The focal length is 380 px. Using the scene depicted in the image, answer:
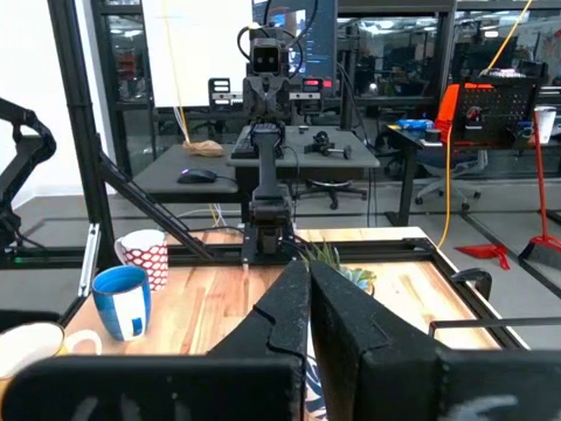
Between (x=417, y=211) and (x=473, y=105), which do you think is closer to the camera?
(x=473, y=105)

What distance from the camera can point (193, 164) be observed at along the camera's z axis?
1.368m

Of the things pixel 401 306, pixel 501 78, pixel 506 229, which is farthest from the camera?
pixel 506 229

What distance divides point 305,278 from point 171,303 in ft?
2.222

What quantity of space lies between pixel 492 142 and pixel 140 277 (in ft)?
7.658

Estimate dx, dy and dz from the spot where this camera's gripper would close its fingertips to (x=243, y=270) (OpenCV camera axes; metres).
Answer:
(-0.089, 0.112, 0.715)

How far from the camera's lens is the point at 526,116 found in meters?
2.252

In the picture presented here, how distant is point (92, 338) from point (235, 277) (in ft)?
1.150

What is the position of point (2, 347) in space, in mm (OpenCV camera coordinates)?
(-337, 167, 446)

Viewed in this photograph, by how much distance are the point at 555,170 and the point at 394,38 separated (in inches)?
83.58

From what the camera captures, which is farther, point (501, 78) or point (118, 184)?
point (501, 78)

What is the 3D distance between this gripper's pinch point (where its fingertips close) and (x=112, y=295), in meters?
0.528

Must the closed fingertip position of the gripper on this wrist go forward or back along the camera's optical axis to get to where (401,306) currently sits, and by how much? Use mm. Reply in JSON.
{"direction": "forward", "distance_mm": 595}

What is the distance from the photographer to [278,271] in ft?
2.685

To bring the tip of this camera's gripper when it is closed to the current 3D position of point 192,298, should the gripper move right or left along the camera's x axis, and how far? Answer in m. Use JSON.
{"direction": "left", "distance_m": 0.179}

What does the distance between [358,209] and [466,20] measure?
77.66 inches

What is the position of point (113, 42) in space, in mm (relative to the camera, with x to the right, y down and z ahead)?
(-1481, -1489, 3310)

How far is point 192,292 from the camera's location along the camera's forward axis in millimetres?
746

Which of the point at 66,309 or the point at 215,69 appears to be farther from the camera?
the point at 215,69

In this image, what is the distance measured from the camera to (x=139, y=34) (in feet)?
10.744

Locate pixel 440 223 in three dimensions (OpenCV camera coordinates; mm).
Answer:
(1299, 111, 3111)

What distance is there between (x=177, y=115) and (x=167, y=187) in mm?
2036

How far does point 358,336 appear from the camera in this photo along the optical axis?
0.211 ft

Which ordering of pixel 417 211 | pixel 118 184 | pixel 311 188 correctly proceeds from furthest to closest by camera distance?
pixel 311 188 → pixel 417 211 → pixel 118 184

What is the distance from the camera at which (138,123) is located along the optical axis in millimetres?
3555

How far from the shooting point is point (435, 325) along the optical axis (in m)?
0.382

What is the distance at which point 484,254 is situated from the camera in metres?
2.634
